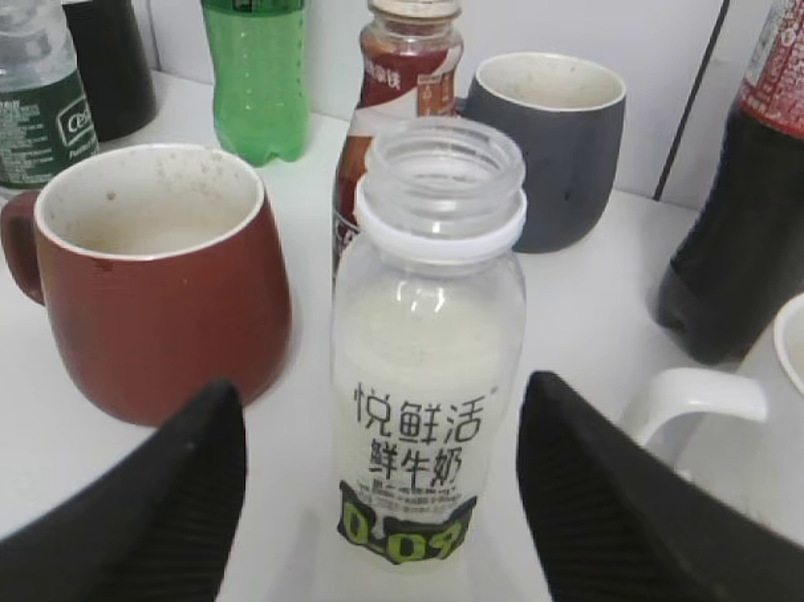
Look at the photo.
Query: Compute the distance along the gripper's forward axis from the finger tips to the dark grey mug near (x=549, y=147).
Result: 210 mm.
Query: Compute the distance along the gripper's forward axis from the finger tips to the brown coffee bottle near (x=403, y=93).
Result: 136 mm.
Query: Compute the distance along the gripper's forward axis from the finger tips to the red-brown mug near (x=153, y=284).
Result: 92 mm.
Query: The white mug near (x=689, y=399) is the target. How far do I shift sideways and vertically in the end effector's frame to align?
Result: 87 mm to the right, 31 mm down.
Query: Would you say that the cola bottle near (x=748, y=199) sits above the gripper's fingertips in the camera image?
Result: Yes.
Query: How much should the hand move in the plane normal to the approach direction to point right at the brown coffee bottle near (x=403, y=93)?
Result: 9 mm to the right, 43 mm up.
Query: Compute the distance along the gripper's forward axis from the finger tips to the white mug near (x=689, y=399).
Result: 54 mm.
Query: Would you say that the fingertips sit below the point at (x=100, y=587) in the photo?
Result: No.
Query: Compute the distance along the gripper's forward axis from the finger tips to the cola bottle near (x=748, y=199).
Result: 142 mm.
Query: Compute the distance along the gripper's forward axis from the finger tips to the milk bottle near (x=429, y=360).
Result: 34 mm.
